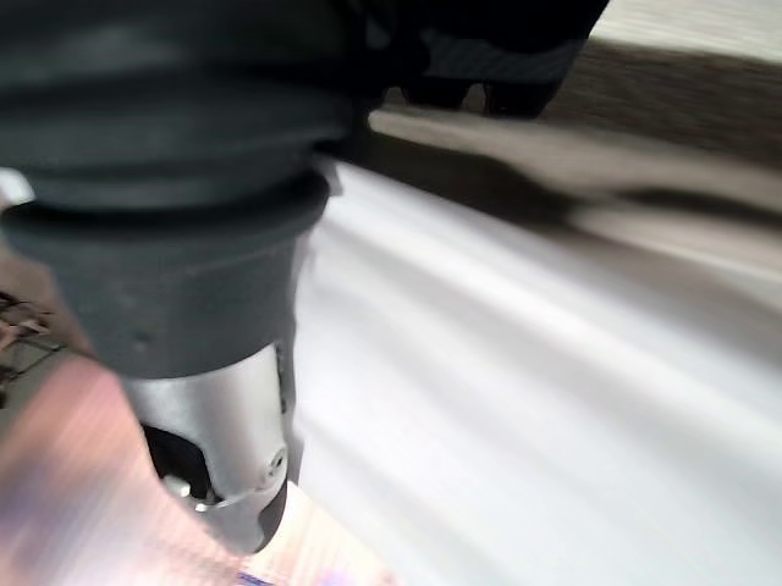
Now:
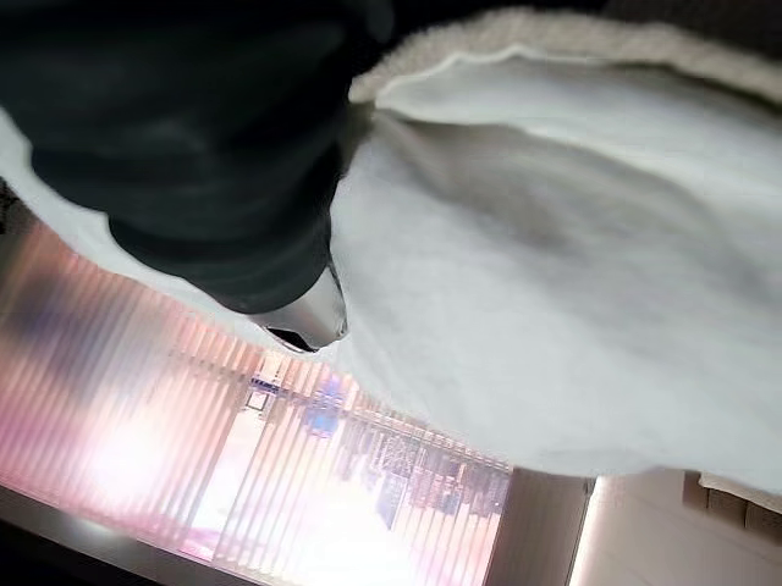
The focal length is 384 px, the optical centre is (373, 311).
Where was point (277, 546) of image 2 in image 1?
out of view
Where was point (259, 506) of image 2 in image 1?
out of view
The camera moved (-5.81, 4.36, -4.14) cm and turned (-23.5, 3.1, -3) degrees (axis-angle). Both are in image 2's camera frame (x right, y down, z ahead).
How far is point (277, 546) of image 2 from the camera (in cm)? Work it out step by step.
In image 1: out of view, so can't triangulate
Depth ≈ 164.8 cm
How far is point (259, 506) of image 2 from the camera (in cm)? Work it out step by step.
In image 1: out of view, so can't triangulate
Depth ≈ 165.9 cm
